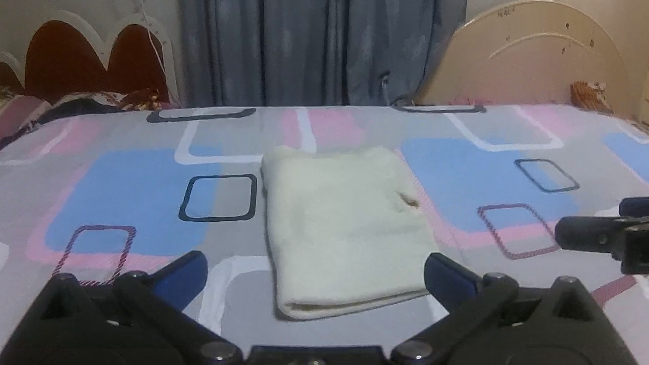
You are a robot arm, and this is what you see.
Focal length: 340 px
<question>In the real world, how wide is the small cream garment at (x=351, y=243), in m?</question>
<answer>Probably around 0.18m.</answer>
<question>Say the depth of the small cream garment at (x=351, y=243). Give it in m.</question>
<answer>0.34m.</answer>
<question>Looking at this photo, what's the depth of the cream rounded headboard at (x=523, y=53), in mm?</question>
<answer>Roughly 1451mm.</answer>
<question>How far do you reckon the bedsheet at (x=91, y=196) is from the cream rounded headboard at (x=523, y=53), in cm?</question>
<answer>Looks like 190cm.</answer>
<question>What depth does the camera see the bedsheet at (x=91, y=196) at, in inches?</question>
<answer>The bedsheet at (x=91, y=196) sits about 17in away.</answer>
